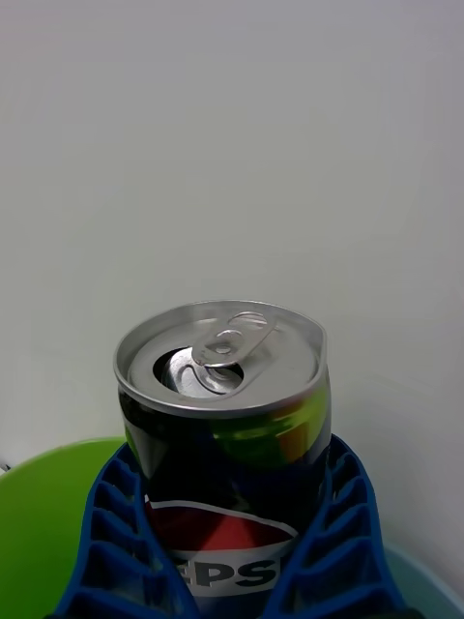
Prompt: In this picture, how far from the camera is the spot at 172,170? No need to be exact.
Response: approximately 223mm

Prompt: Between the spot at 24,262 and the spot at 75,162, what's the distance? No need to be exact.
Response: approximately 142mm

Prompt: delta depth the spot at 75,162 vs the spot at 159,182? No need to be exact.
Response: approximately 38mm

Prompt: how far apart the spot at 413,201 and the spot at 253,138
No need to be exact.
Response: approximately 82mm

